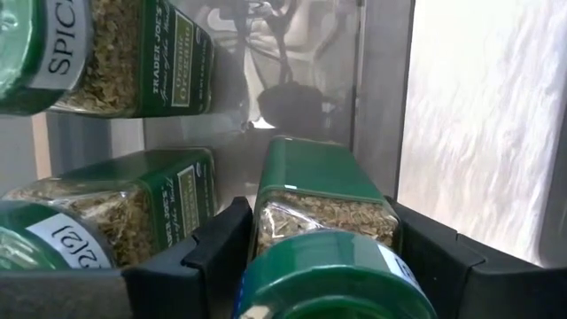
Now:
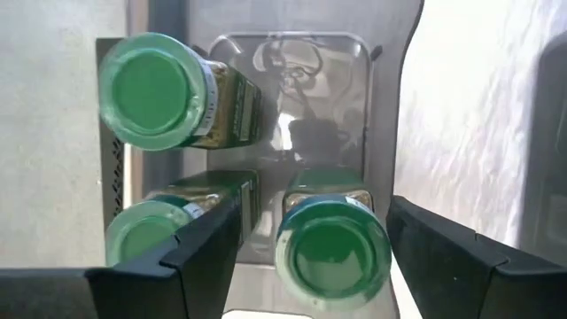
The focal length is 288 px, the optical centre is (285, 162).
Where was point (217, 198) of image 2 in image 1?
[124, 198]
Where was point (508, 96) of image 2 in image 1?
[541, 45]
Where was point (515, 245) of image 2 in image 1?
[534, 233]
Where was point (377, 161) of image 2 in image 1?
[370, 134]
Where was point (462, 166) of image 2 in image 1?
[476, 138]
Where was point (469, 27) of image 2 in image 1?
out of view
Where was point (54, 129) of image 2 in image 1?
out of view
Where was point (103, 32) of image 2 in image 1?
out of view
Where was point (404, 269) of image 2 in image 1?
on the gripper
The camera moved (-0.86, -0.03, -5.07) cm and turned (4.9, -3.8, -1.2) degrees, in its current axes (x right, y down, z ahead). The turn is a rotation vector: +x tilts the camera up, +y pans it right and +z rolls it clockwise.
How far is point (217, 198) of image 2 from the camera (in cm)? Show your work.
Match in image 1: (124, 198)
Lens distortion: small
Corrected for the turn = (124, 198) rotated by (-4.9, 3.8, 1.2) degrees = (145, 219)
Shift in x = 145 - 217 = -72 px
Pixels from centre = 145 - 285 = -140 px
Depth = (focal length * move right - pixels from centre * move ahead) / shift = (288 * (-0.86) - (-140) * (-5.07)) / (-72) = (-247.68 - 709.8) / (-72) = -957.48 / (-72) = 13.3 cm
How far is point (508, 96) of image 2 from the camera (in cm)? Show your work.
Match in image 1: (541, 45)
Lens distortion: small
Corrected for the turn = (541, 45) rotated by (-4.9, 3.8, 1.2) degrees = (571, 72)
Shift in x = 571 - 508 = 63 px
Pixels from centre = 571 - 285 = 286 px
Depth = (focal length * move right - pixels from centre * move ahead) / shift = (288 * (-0.86) - 286 * (-5.07)) / 63 = (-247.68 - (-1450.02)) / 63 = 1202.34 / 63 = 19.1 cm
